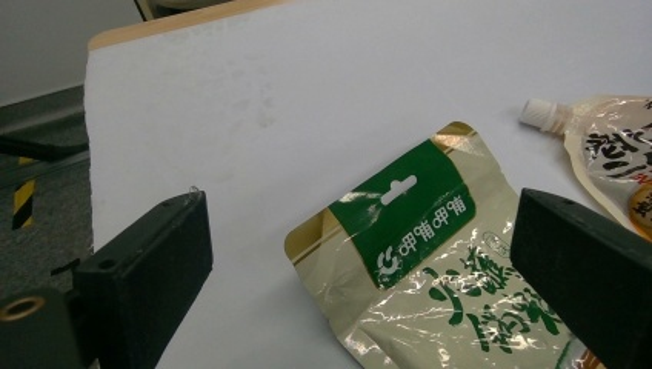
Query: From the camera, how far is the green-and-cream pouch located at (x=431, y=277)? (Unit: centimeters) Answer in a sentence.
Result: The green-and-cream pouch located at (x=431, y=277) is at a depth of 16.7 cm.
Query: What's the range from the camera to pixel (x=162, y=240)? (Unit: centimeters) Answer in a sentence.
Result: In this image, the depth of pixel (x=162, y=240) is roughly 7.1 cm.
Query: Which is closest to the camera between pixel (x=319, y=335) and pixel (x=552, y=154)? Answer in a sentence.
Result: Between pixel (x=319, y=335) and pixel (x=552, y=154), the one that comes first in depth is pixel (x=319, y=335).
Query: I'm checking: pixel (x=168, y=248) further than 3.1 cm from the camera? (Y/N)
Result: Y
Query: From the camera, how far is pixel (x=345, y=79)? (Unit: centimeters) Answer in a sentence.
Result: The estimated depth of pixel (x=345, y=79) from the camera is 27.7 cm.
